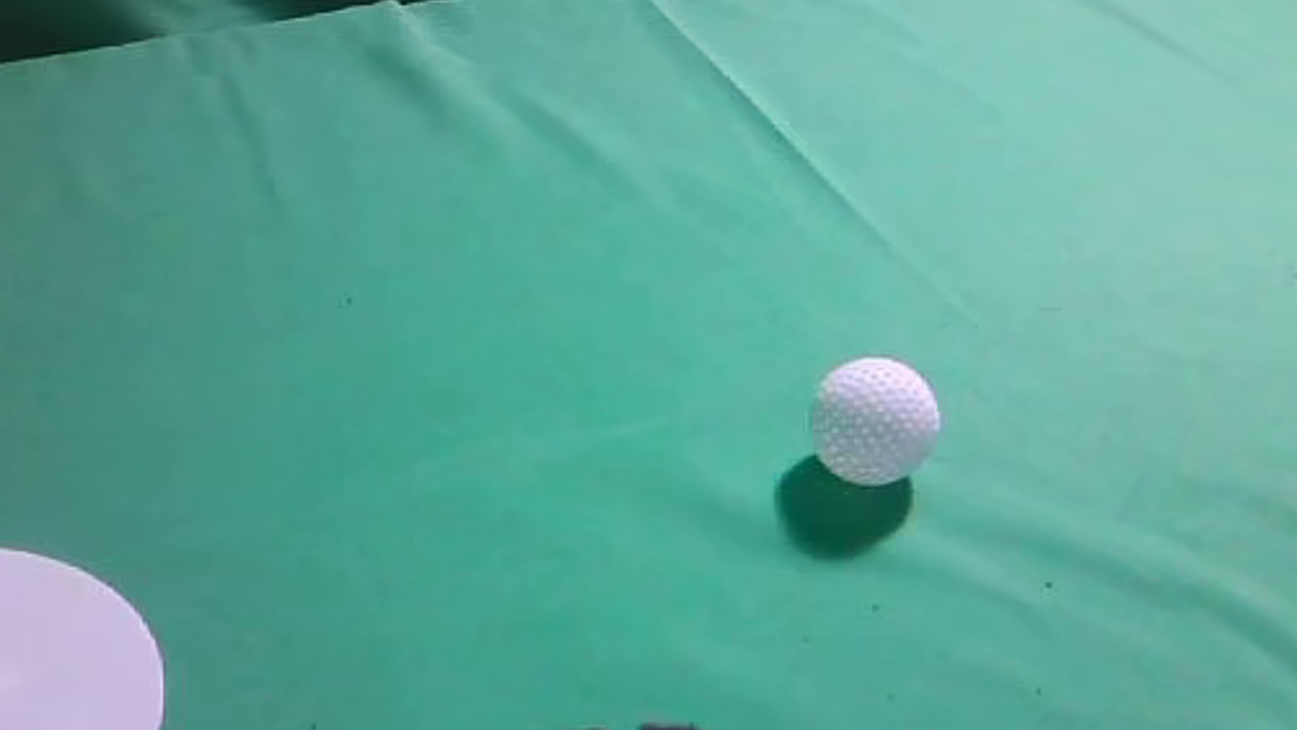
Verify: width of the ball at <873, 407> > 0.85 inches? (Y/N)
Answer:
Y
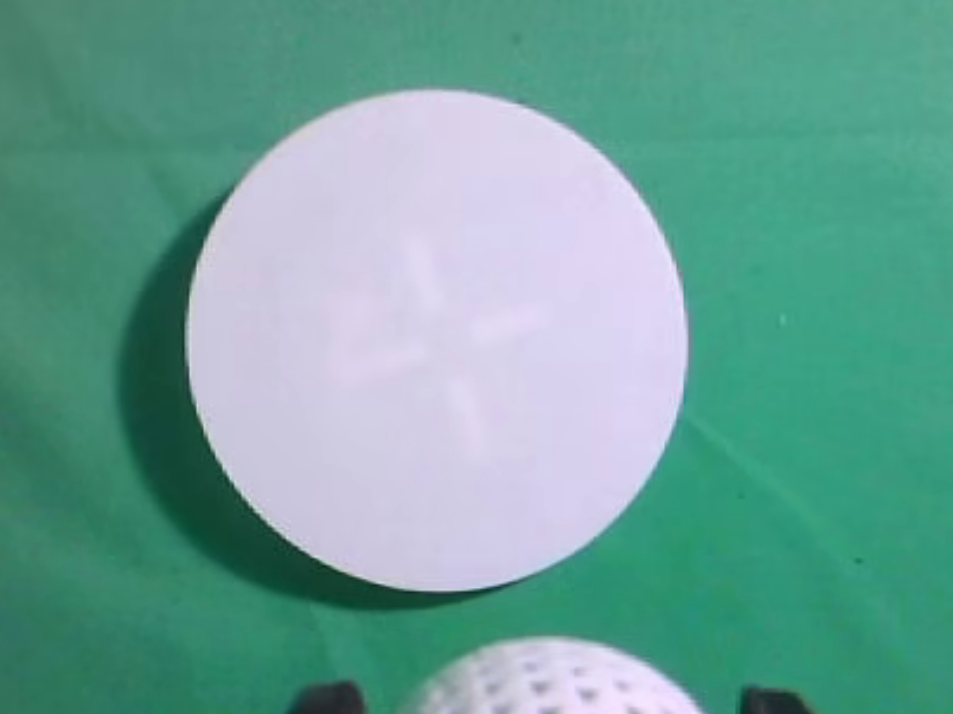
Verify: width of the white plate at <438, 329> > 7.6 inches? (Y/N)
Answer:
N
